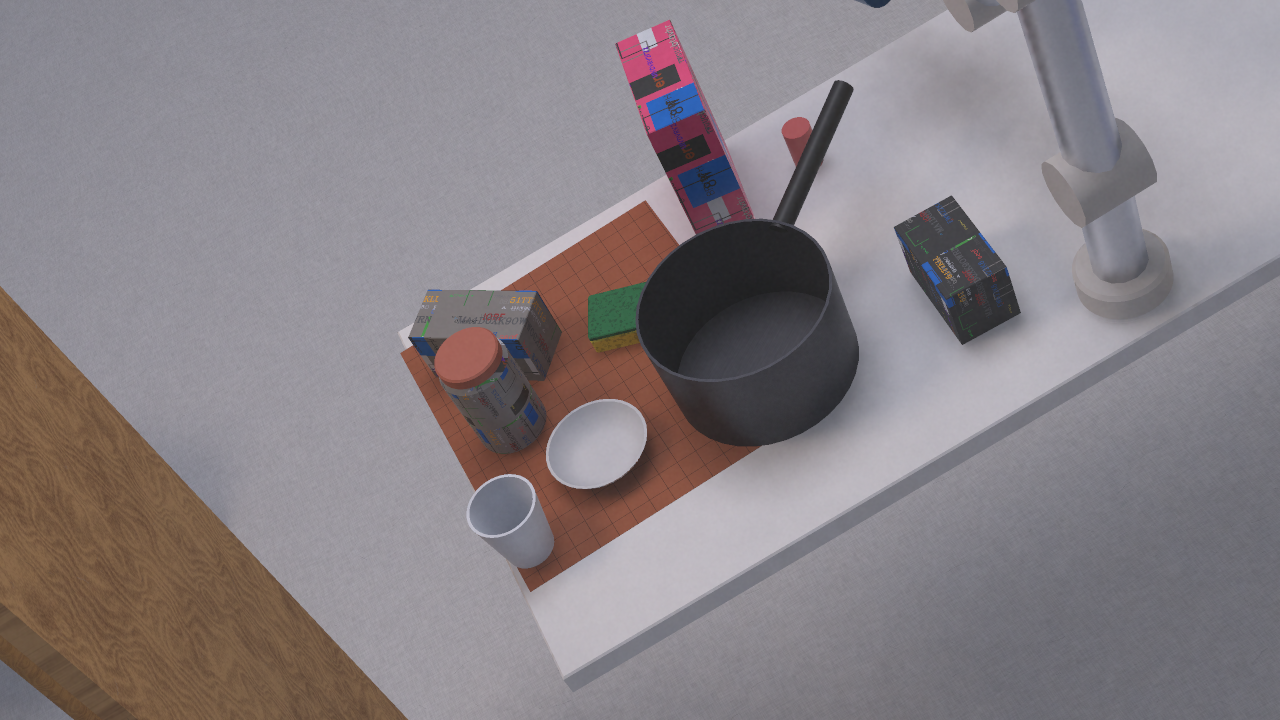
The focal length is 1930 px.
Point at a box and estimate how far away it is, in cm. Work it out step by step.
Location: (683, 128)
Opposite edges: (639, 33), (723, 222)
Apparent span = sqrt((723 - 639)**2 + (222 - 33)**2) = 207 px
Real span ~ 21.6 cm
Distance = focal length * real span / apparent span = 1930 * 21.6 / 207 = 201.4 cm
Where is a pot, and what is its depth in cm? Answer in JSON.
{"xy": [754, 317], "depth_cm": 199.4}
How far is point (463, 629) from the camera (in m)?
2.885
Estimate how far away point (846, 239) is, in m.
2.021
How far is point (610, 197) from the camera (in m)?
3.332
